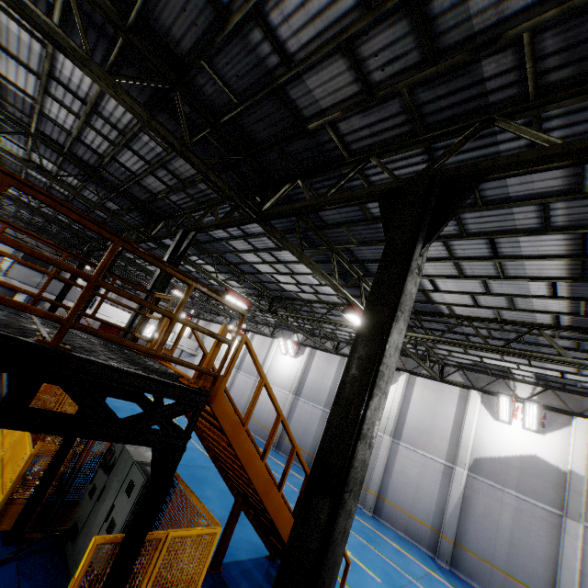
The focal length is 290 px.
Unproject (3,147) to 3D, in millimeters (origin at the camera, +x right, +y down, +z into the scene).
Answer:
(-9280, -4677, 9383)

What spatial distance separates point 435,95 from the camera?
4215mm

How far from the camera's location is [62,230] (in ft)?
78.6

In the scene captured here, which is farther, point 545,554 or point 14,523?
point 545,554

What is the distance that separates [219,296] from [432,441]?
1646 centimetres

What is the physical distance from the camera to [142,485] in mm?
5465

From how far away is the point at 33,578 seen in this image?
5242 mm

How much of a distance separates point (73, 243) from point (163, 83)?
2816 cm

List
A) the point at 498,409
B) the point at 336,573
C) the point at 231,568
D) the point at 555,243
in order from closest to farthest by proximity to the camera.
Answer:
the point at 336,573 → the point at 555,243 → the point at 231,568 → the point at 498,409

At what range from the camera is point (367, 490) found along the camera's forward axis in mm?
16531

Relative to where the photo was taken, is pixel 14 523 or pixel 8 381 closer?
pixel 8 381

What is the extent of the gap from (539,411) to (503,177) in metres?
14.1

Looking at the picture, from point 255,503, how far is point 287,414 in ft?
54.8

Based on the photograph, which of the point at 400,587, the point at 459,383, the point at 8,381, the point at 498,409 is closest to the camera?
the point at 8,381

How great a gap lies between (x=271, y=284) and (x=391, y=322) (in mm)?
12703

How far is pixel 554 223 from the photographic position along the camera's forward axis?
5.47 m

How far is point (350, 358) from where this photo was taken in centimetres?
351

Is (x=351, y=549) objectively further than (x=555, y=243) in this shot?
Yes

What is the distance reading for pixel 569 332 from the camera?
27.8ft

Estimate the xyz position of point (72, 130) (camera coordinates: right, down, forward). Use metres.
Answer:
(-6.75, -4.96, 8.95)

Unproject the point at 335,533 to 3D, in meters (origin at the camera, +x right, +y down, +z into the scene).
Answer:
(0.41, 2.33, 2.86)

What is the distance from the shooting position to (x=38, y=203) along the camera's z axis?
60.8ft

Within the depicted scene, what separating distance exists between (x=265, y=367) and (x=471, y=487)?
1646 centimetres
